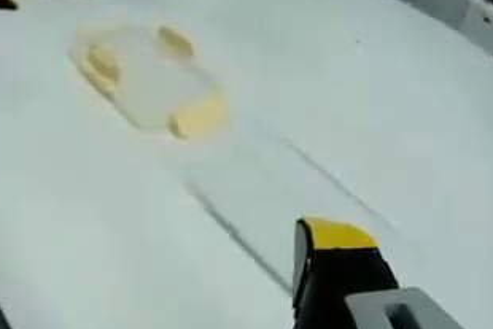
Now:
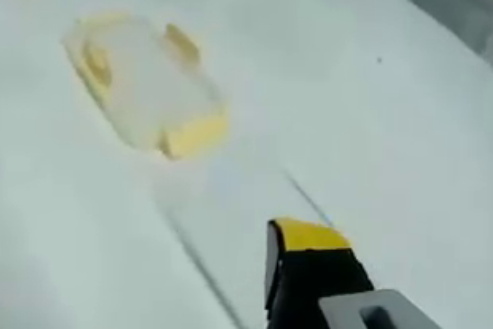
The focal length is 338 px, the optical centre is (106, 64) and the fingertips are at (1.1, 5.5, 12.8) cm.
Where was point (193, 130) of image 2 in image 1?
[197, 114]
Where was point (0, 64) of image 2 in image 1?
[9, 76]
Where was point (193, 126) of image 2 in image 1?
[196, 110]
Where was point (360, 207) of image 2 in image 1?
[364, 167]
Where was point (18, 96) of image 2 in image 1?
[31, 100]
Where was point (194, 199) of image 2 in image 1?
[207, 169]
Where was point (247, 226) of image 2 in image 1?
[261, 189]
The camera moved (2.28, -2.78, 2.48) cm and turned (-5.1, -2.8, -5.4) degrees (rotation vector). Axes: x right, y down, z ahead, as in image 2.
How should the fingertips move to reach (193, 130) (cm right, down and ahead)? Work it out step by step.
Same point in image 1: (197, 114)
Lens distortion: small
Corrected for the turn = (197, 114) rotated by (5.1, 2.8, 5.4) degrees = (210, 93)
Parallax in y = 93 − 130 = -37 px
Pixels from centre = 93 − 64 = 29 px
Depth = (focal length × move down − pixels from centre × move ahead) ÷ parallax = (338 × (-2.78) − 29 × 2.48) ÷ (-37) = (-939.64 − 71.92) ÷ (-37) = -1011.56 ÷ (-37) = 27.3 cm
Right of the camera ≈ 7.3 cm
Down from the camera ≈ 5.5 cm
From the fingertips = (right, down, depth) − fingertips = (7.3, 5.5, 27.3) − (1.1, 5.5, 12.8) = (6.2, 0.0, 14.5) cm
Is that point where the fingertips would close? no
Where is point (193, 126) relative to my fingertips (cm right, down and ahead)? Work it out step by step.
Same point in image 1: (196, 110)
Lens distortion: small
Corrected for the turn = (196, 110) rotated by (5.1, 2.8, 5.4) degrees = (210, 89)
Parallax in y = 89 − 126 = -37 px
Pixels from centre = 89 − 64 = 25 px
Depth = (focal length × move down − pixels from centre × move ahead) ÷ parallax = (338 × (-2.78) − 25 × 2.48) ÷ (-37) = (-939.64 − 62) ÷ (-37) = -1001.64 ÷ (-37) = 27.1 cm
Right of the camera ≈ 7.2 cm
Down from the camera ≈ 5.1 cm
From the fingertips = (right, down, depth) − fingertips = (7.2, 5.1, 27.1) − (1.1, 5.5, 12.8) = (6.1, -0.4, 14.3) cm
Is that point where the fingertips would close? no
